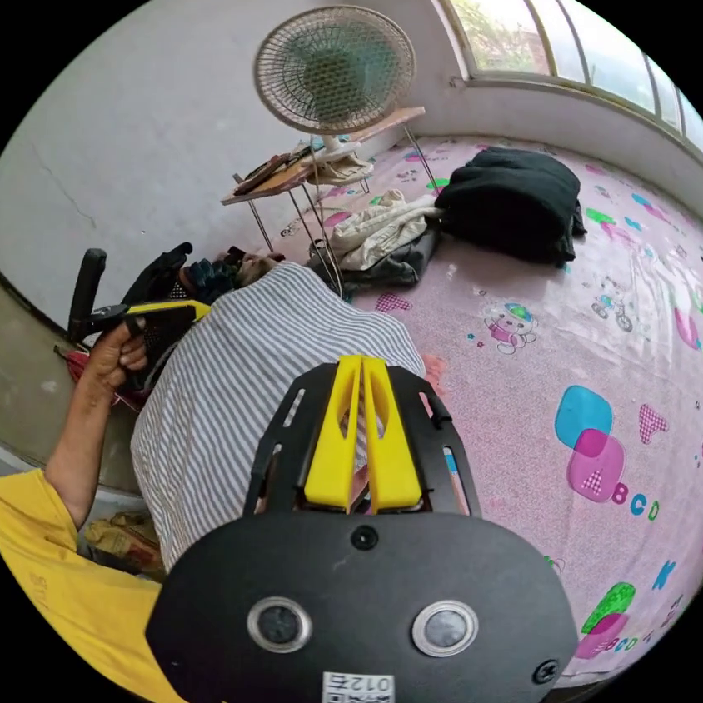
### Measure the straight-line distance from the spot at pixel (193, 355) to the spot at pixel (308, 248). (in metres) Round it. Just the number.
0.96

### the spot at pixel (441, 490) vs the spot at pixel (372, 187), which is further away
spot at pixel (372, 187)

### Between the spot at pixel (193, 355) and the spot at pixel (391, 259), how much farther out is the latter in metres? Round it. Just the number.
0.41

### How far away does the spot at pixel (400, 488) sit from the point where this was shot in metres? Round it. Just the number.
0.06

### distance camera the spot at pixel (308, 248)
(in metres) Round it. Just the number.
1.11

### Need depth of the spot at pixel (206, 202) from the camera. (in metres) Round it. Just the number.
0.96

